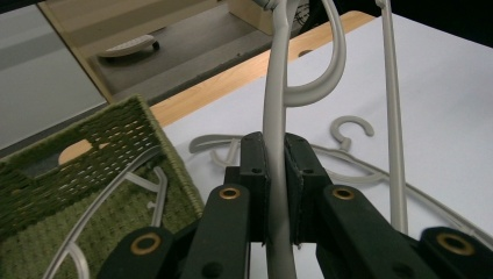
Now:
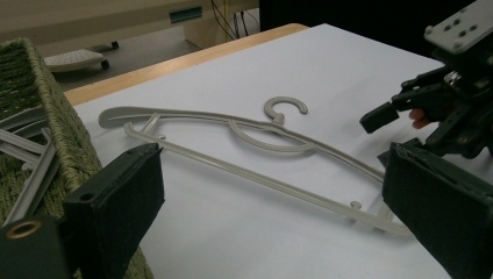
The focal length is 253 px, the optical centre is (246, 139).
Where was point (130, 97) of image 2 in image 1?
[207, 117]
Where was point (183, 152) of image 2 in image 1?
hidden
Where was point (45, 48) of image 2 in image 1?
[109, 39]
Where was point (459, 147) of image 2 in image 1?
out of view
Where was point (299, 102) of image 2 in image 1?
[365, 123]
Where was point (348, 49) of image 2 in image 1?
[417, 49]
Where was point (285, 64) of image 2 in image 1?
[348, 73]
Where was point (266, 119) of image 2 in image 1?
[334, 142]
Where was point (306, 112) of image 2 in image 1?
[372, 134]
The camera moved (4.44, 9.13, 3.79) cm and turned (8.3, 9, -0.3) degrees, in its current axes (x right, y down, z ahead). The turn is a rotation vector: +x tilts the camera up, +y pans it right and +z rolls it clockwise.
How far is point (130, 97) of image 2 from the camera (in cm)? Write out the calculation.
Same point in image 1: (207, 117)
Lens distortion: small
Corrected for the turn = (207, 117) rotated by (-8.3, -9, 0.3) degrees = (165, 153)
Shift in y = 153 − 97 = 56 px
Pixels from centre = 153 − 139 = 14 px
Depth = (focal length × move down − pixels from centre × move ahead) / shift = (253 × 9.13 − 14 × 3.79) / 56 = (2309.89 − 53.06) / 56 = 2256.83 / 56 = 40.3 cm
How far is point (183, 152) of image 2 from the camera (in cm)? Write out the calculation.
Same point in image 1: hidden, so can't triangulate
Depth ≈ 28.8 cm
